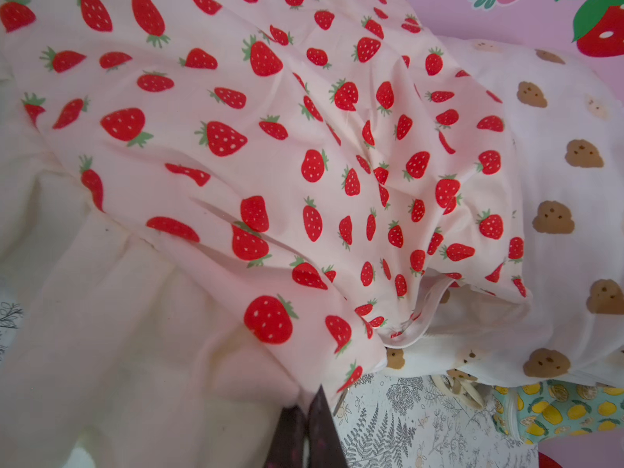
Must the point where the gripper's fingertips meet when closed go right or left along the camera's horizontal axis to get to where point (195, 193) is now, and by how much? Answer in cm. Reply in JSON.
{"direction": "left", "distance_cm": 4.7}

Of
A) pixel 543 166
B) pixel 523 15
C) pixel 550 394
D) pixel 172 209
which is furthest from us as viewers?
pixel 523 15

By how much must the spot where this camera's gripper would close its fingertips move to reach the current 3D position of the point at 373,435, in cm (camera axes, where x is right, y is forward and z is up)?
(7.0, 19.3, -15.8)

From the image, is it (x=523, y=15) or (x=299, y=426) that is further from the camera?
(x=523, y=15)

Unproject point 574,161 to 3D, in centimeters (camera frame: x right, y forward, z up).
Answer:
(28.0, 28.3, 7.3)

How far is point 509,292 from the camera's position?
0.747ft

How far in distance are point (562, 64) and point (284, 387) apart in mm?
468

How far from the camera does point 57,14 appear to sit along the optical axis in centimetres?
12.1

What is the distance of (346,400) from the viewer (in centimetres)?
27.4

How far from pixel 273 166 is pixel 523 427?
46.3 cm

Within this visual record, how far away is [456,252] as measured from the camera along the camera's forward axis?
21.1 cm

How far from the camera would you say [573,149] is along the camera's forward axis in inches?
11.27

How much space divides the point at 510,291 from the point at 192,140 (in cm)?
26.5

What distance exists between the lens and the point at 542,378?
0.873ft

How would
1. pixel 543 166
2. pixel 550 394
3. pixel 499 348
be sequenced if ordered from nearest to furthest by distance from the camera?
1. pixel 499 348
2. pixel 543 166
3. pixel 550 394

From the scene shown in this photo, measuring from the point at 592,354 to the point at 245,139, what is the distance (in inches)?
14.16

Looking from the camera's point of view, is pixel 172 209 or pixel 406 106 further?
pixel 406 106

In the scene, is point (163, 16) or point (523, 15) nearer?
point (163, 16)

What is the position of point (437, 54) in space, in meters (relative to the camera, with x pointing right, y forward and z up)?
(0.117, 0.249, 0.157)

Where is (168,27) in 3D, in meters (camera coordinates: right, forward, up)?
(-0.073, 0.135, 0.099)

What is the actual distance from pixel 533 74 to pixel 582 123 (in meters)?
0.074

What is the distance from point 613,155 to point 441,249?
10.04 inches

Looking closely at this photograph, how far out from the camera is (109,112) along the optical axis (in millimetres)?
108

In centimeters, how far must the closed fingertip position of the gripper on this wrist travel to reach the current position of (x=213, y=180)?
8.6

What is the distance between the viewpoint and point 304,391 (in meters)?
0.076

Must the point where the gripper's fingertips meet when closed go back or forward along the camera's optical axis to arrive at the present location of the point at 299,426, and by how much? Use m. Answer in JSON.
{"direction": "back", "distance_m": 0.024}

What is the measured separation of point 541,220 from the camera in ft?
0.895
